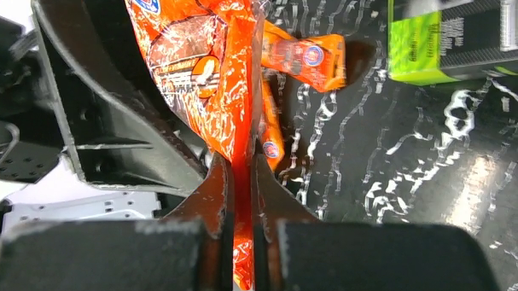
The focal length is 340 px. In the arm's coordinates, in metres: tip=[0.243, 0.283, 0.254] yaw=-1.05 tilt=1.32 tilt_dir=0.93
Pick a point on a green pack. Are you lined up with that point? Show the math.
Green pack: pixel (450, 36)
Going straight down, the gripper lands at: (488, 171)
Error right in the picture ≈ 0.012 m, after correcting for the viewing angle (in raw pixels, the point is left of the landing spot)
Error up in the picture ≈ 0.101 m
Picture right, in the arm's axes = (cos(yaw), sin(yaw)) = (cos(-1.05), sin(-1.05)) = (0.498, -0.867)
Picture up, in the arm's axes = (-sin(yaw), cos(yaw)) = (0.867, 0.498)
Move = error right · picture right + error up · picture up = 0.012 · (0.498, -0.867) + 0.101 · (0.867, 0.498) = (0.094, 0.040) m
Goal = tip + move = (0.243, 0.283) + (0.094, 0.040) = (0.337, 0.323) m
Distance to move = √(0.094² + 0.040²) = 0.102 m
Lined up (within 0.02 m)? 0.102 ≥ 0.02, so no
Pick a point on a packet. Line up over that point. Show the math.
Packet: pixel (198, 52)
Going straight down, the gripper lands at: (488, 171)
Error right in the picture ≈ 0.015 m, after correcting for the viewing angle (in raw pixels, the point is left of the landing spot)
Error up in the picture ≈ 0.039 m
Picture right, in the arm's axes = (cos(yaw), sin(yaw)) = (cos(-1.05), sin(-1.05)) = (0.498, -0.867)
Picture up, in the arm's axes = (-sin(yaw), cos(yaw)) = (0.867, 0.498)
Move = error right · picture right + error up · picture up = 0.015 · (0.498, -0.867) + 0.039 · (0.867, 0.498) = (0.041, 0.006) m
Goal = tip + move = (0.243, 0.283) + (0.041, 0.006) = (0.284, 0.289) m
Distance to move = √(0.041² + 0.006²) = 0.041 m
Already lined up (within 0.02 m)? 0.041 ≥ 0.02, so no
